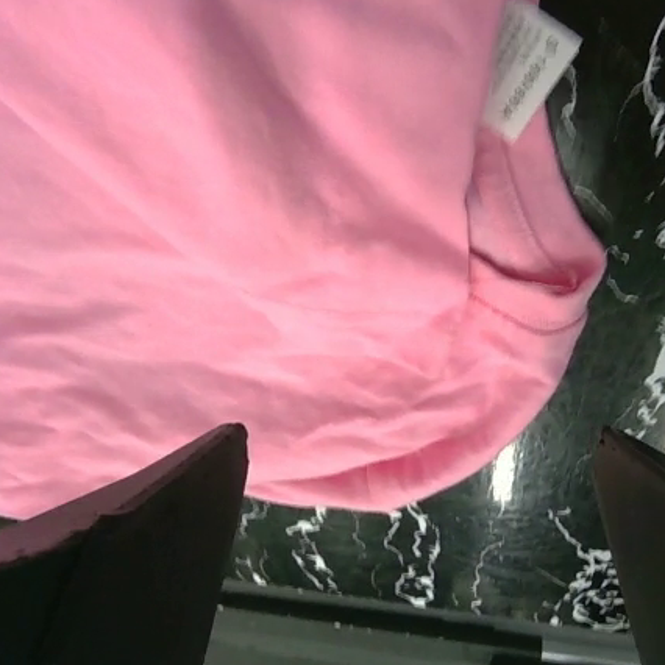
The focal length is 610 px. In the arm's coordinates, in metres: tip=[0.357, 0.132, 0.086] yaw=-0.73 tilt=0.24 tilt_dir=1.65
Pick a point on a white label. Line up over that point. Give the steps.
White label: pixel (536, 49)
Where the gripper would land: (453, 283)
Offset right in the picture ≈ 0.020 m
Offset up in the picture ≈ 0.071 m
Picture right, in the arm's axes = (cos(yaw), sin(yaw)) = (cos(-0.73), sin(-0.73)) = (0.745, -0.667)
Picture up, in the arm's axes = (-sin(yaw), cos(yaw)) = (0.667, 0.745)
Move = offset right × picture right + offset up × picture up = 0.020 × (0.745, -0.667) + 0.071 × (0.667, 0.745) = (0.062, 0.040) m
Goal = tip + move = (0.357, 0.132) + (0.062, 0.040) = (0.419, 0.172) m
Distance to move = √(0.062² + 0.040²) = 0.074 m
Lined up already (within 0.02 m)? 0.074 ≥ 0.02, so no
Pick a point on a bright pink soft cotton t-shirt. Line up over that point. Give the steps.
Bright pink soft cotton t-shirt: pixel (214, 202)
Where the gripper would land: (453, 283)
Offset right in the picture ≈ -0.072 m
Offset up in the picture ≈ 0.029 m
Picture right, in the arm's axes = (cos(yaw), sin(yaw)) = (cos(-0.73), sin(-0.73)) = (0.745, -0.667)
Picture up, in the arm's axes = (-sin(yaw), cos(yaw)) = (0.667, 0.745)
Move = offset right × picture right + offset up × picture up = -0.072 × (0.745, -0.667) + 0.029 × (0.667, 0.745) = (-0.034, 0.070) m
Goal = tip + move = (0.357, 0.132) + (-0.034, 0.070) = (0.323, 0.202) m
Distance to move = √((-0.034)² + 0.070²) = 0.078 m
Lined up already (within 0.02 m)? 0.078 ≥ 0.02, so no
